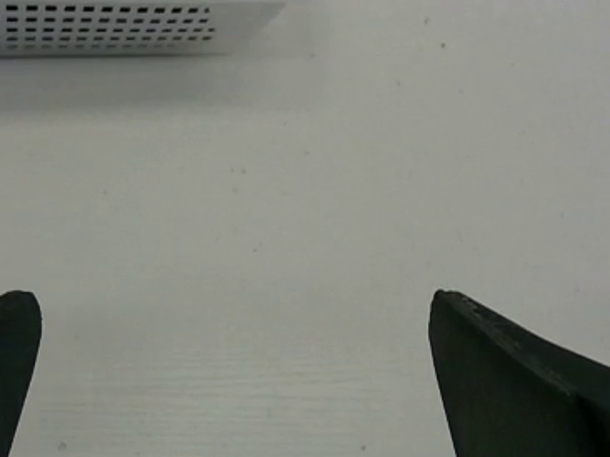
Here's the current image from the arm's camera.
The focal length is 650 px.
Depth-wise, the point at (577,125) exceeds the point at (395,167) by 9.0 centimetres.
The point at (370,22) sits 53.9 centimetres from the camera.
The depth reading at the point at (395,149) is 49.1 centimetres.
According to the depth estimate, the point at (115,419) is 34.5 centimetres from the camera.
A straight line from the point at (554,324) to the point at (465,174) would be 12.6 centimetres long.
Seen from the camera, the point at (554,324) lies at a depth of 47.7 centimetres.
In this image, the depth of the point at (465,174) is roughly 50.6 centimetres.
